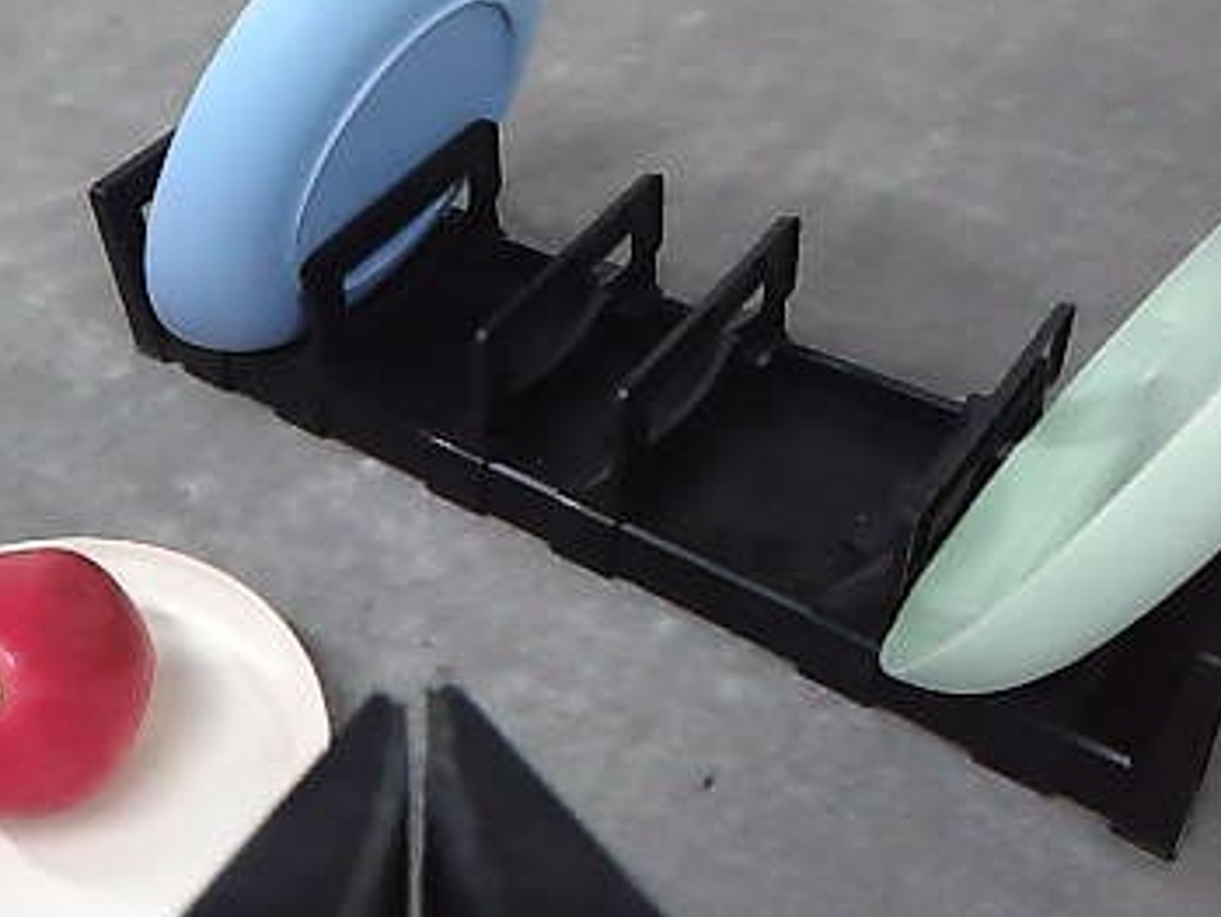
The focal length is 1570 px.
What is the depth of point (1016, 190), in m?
0.637
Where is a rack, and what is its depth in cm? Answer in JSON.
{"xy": [765, 479], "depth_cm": 52.4}
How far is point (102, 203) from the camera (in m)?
0.581
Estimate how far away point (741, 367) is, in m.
0.556
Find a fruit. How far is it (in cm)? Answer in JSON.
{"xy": [12, 671], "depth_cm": 41.9}
